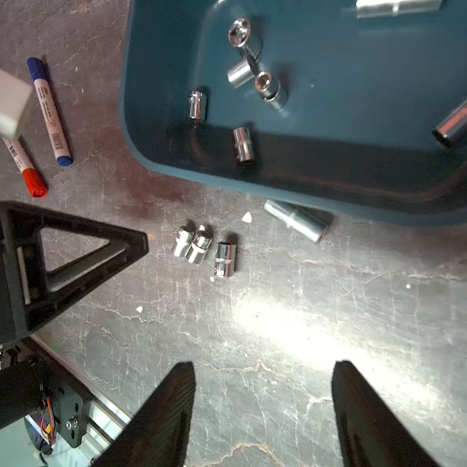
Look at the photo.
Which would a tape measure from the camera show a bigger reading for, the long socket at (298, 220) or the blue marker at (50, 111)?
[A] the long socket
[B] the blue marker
[B] the blue marker

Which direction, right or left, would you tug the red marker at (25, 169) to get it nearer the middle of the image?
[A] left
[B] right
[B] right

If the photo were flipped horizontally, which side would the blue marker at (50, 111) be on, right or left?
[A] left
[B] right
[B] right

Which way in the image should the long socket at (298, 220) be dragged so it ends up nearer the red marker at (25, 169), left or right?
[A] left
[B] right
[A] left

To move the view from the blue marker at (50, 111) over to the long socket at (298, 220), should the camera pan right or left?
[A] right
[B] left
[A] right

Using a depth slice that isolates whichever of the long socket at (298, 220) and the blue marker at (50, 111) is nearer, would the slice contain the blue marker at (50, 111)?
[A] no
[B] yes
[A] no

